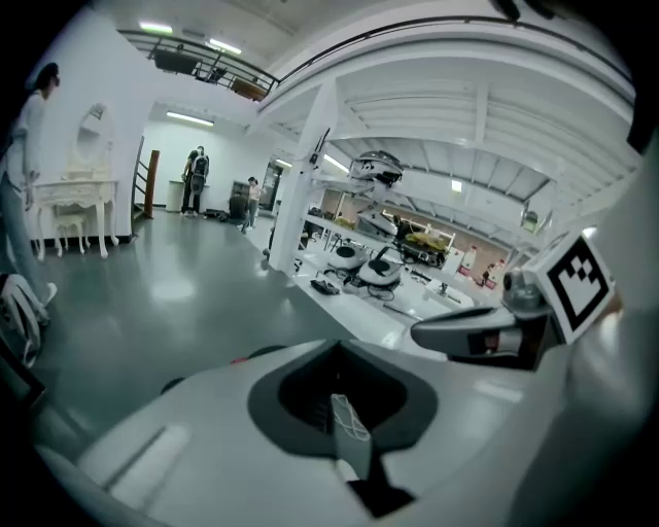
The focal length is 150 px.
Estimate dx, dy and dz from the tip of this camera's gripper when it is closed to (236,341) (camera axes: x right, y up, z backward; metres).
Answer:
(-0.611, -0.428, -0.699)

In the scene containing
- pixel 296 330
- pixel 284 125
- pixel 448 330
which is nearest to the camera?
pixel 448 330

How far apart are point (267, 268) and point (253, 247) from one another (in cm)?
72.8

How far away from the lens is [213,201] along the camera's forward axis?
3.494 metres

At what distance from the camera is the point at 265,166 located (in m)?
4.332

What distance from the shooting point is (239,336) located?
0.852 m

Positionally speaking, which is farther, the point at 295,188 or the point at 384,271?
the point at 295,188

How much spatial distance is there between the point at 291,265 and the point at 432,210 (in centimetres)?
163.0

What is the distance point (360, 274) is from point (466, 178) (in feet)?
4.422

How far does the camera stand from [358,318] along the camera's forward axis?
168.5 centimetres

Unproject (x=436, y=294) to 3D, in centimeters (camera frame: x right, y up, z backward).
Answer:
(103.5, -32.1, -140.4)

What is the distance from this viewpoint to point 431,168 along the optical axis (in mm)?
1247

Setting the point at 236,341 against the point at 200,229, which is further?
the point at 200,229

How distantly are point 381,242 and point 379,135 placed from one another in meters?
0.877

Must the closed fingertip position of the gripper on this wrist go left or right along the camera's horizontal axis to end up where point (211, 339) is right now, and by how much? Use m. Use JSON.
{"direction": "left", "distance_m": 0.748}

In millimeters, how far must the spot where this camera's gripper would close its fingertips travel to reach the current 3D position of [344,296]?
1969

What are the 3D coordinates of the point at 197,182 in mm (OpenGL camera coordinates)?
(-3117, 1843, -2623)

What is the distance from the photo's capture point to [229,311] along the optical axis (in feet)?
3.287

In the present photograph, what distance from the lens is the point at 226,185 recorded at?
3610mm

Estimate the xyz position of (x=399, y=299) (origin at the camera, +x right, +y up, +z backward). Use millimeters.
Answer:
(538, -297, -1222)

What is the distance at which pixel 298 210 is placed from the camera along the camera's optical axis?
165.0 cm

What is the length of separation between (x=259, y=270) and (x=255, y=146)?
4439 mm

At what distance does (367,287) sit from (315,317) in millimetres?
506

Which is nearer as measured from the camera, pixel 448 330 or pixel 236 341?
pixel 448 330

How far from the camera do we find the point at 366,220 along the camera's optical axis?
1423 mm

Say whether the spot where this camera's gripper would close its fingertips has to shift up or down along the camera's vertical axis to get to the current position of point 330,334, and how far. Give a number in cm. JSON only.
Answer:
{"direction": "down", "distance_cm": 49.3}

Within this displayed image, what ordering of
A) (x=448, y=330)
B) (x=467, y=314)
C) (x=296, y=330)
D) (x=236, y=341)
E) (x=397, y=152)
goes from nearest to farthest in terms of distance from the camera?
(x=448, y=330), (x=467, y=314), (x=236, y=341), (x=296, y=330), (x=397, y=152)
